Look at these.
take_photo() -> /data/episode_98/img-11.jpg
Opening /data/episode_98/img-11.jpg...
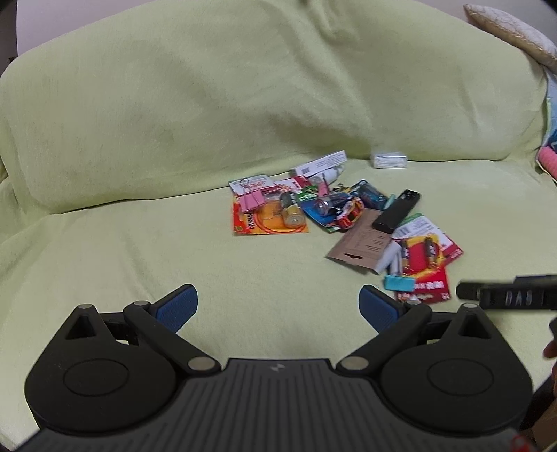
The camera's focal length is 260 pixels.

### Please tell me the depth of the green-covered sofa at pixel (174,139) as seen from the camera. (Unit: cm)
44.2

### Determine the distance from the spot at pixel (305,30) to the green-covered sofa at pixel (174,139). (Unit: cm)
33.0

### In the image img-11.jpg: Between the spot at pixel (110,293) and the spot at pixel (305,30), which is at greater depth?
spot at pixel (305,30)

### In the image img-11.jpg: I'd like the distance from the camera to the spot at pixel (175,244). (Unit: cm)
36.6

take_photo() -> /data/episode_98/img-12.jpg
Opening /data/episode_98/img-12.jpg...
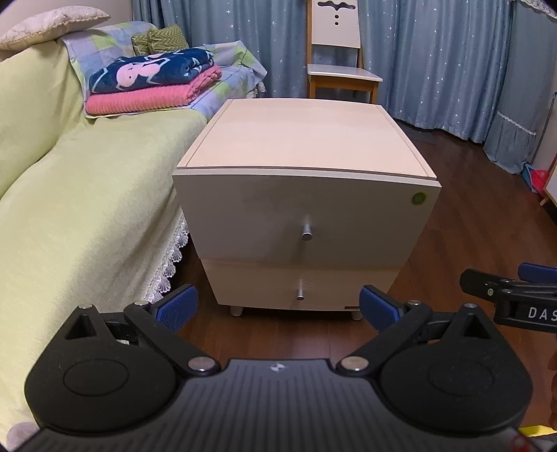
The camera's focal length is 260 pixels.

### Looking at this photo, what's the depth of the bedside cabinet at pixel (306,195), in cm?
35.9

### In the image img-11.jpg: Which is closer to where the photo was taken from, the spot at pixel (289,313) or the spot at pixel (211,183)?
spot at pixel (289,313)

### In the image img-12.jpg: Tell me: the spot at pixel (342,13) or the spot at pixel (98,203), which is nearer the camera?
spot at pixel (98,203)

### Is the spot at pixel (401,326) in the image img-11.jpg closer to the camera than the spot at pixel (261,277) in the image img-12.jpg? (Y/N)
Y.

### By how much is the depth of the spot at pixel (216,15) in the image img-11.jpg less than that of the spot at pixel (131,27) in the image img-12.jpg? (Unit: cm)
59.7

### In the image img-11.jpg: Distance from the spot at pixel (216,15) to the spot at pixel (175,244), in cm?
41.4

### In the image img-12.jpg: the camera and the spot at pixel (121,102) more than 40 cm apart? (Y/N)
Y.

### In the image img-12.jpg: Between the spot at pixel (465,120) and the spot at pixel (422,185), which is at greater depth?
spot at pixel (465,120)

